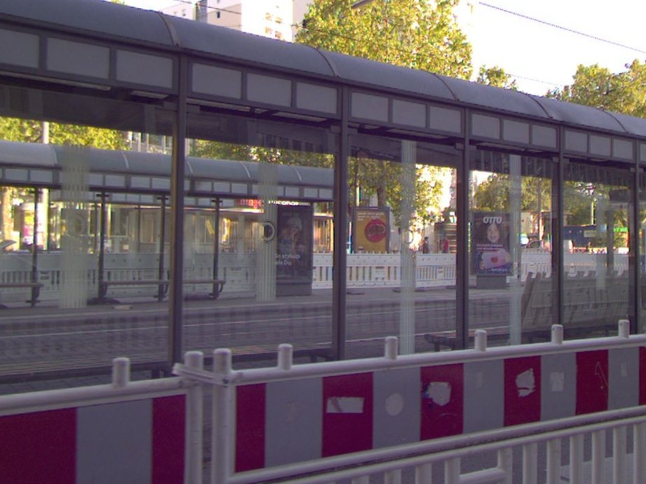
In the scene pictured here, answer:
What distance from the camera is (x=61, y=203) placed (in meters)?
4.33

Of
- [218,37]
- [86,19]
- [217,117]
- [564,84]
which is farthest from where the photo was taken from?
[564,84]

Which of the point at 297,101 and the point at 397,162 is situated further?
the point at 397,162

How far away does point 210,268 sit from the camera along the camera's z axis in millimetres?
15971

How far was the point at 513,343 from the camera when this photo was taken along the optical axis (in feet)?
21.7

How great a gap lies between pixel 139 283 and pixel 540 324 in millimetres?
10345

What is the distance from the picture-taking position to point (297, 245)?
56.6 ft

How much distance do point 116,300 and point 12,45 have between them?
10181 millimetres

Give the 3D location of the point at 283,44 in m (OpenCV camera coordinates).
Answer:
(-0.31, -1.52, 5.45)

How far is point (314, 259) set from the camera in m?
18.1

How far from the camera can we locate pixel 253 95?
5011mm

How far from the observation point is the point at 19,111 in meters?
5.69

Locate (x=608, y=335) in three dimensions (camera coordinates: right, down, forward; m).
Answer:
(3.55, 1.11, 8.48)

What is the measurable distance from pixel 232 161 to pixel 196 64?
10002 mm

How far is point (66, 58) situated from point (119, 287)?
447 inches

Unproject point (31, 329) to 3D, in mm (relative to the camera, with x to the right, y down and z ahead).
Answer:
(-4567, 1306, 10895)

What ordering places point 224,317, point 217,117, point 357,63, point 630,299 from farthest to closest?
point 224,317
point 630,299
point 217,117
point 357,63

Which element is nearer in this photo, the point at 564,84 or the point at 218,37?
the point at 218,37

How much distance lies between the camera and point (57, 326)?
36.6ft

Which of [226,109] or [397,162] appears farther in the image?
[226,109]

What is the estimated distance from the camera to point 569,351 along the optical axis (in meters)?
8.29

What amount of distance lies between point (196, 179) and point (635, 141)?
8.75 m

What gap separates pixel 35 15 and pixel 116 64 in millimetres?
537
